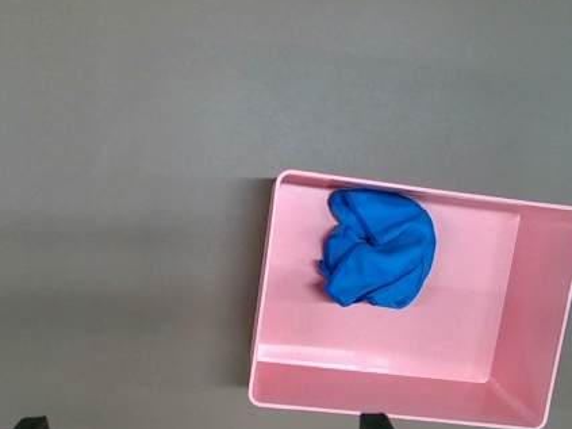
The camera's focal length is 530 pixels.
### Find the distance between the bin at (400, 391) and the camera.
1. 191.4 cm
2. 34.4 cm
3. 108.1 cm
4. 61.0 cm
4

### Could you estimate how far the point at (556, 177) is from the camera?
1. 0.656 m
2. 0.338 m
1

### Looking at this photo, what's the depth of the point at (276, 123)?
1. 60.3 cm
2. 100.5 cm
1

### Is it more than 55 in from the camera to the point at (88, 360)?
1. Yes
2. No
2

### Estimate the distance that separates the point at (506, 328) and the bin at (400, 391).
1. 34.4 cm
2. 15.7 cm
2

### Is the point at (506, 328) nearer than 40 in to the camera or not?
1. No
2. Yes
2

